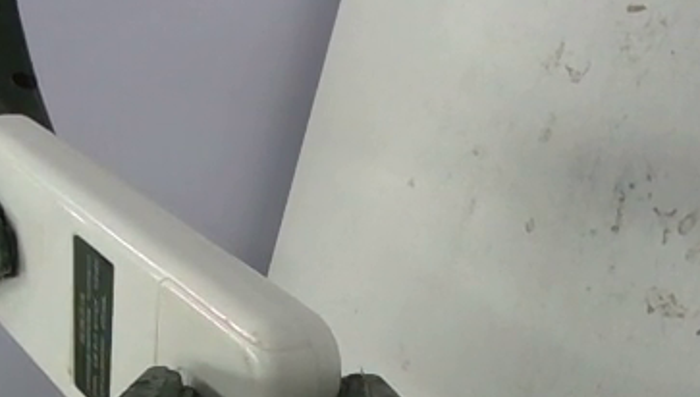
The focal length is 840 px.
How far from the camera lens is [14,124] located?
0.20 m

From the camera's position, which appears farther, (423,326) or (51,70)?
(51,70)

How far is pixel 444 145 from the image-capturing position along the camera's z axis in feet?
1.73

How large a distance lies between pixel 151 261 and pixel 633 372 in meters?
0.25

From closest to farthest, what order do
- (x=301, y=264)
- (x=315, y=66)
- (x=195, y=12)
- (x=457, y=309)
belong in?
(x=457, y=309) → (x=301, y=264) → (x=195, y=12) → (x=315, y=66)

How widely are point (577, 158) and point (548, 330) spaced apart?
0.269 feet

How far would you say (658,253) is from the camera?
1.138ft

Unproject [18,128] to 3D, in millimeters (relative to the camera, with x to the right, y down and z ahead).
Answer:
(-81, -17, 202)

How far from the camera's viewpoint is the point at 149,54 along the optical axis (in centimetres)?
74.3

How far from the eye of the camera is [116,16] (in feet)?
2.39

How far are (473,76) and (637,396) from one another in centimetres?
23.8

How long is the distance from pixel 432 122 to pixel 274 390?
0.43 meters

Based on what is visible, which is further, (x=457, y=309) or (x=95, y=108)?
(x=95, y=108)

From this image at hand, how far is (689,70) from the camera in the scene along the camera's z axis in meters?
0.36

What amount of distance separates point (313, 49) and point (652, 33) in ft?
1.48

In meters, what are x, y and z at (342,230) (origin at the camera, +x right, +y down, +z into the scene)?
(-0.007, 0.025, 0.636)

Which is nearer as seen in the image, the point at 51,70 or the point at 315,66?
the point at 51,70

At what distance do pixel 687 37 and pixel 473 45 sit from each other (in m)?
0.18

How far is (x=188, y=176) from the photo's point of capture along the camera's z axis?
0.77 meters

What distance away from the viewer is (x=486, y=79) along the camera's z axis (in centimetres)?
50.2

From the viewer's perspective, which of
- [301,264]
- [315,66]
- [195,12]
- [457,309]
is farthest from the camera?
[315,66]

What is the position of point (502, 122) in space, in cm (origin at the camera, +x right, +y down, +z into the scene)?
(8.3, -4.1, 47.7)

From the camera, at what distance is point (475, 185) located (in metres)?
0.48
